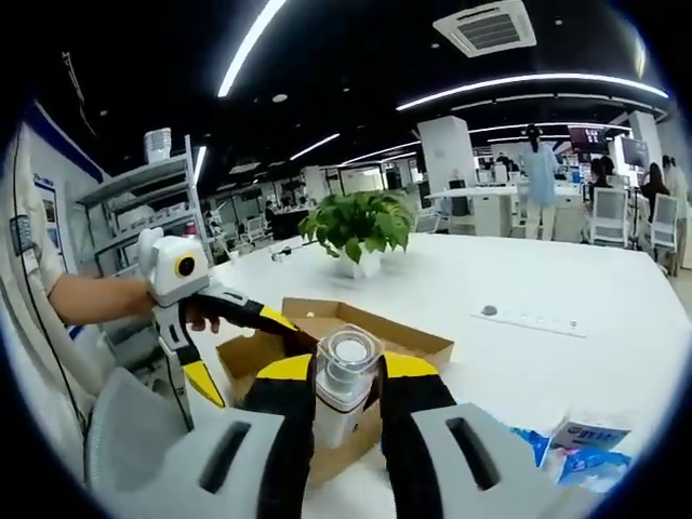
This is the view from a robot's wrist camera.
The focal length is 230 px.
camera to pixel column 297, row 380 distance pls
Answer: Estimated at 8.0 centimeters.
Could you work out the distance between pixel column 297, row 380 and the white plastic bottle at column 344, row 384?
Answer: The distance is about 2.9 centimeters.
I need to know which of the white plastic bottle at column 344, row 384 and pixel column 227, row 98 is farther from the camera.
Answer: It would be pixel column 227, row 98.
